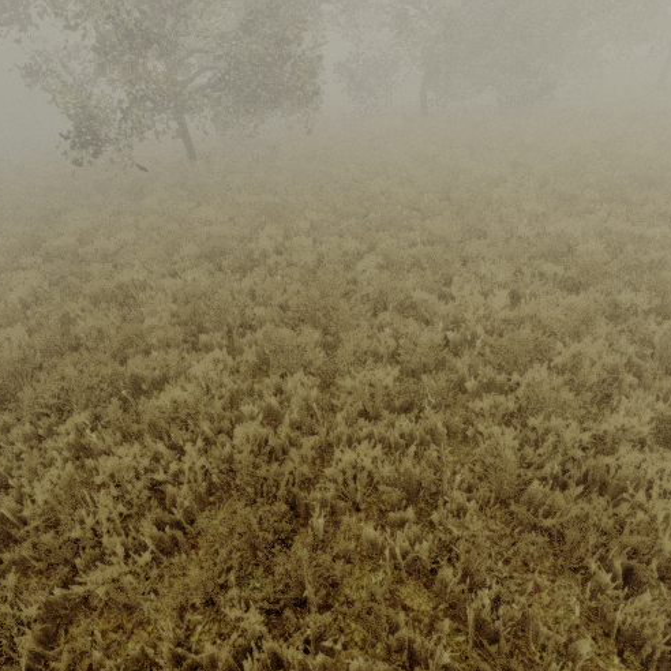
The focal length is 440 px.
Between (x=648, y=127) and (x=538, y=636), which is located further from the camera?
(x=648, y=127)

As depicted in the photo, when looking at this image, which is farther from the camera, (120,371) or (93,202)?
(93,202)

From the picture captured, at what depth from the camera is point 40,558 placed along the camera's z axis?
3609 mm

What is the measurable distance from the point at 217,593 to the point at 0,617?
1559mm

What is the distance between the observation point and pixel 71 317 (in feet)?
23.5

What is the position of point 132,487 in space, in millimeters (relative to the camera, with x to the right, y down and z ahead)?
(-2042, 1536, 4164)

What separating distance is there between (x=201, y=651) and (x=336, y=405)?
2830mm

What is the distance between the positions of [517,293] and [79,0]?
668 inches

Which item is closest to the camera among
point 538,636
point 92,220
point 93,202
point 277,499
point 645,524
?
point 538,636

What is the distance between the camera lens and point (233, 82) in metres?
17.0

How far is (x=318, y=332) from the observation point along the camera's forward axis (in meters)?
6.38

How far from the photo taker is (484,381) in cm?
512

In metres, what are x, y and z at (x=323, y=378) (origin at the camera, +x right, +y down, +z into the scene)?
(-0.17, 0.59, 5.80)

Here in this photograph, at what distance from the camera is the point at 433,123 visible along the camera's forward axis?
78.2 ft

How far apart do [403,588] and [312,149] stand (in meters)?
20.2

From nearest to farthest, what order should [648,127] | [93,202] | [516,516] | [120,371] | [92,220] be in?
[516,516] → [120,371] → [92,220] → [93,202] → [648,127]

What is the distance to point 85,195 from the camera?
52.5 feet

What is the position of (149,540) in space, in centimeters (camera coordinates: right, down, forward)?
(-155, 171, 341)

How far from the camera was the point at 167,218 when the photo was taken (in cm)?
1280

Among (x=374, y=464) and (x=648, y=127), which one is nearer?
(x=374, y=464)

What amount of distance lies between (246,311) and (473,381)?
359 centimetres
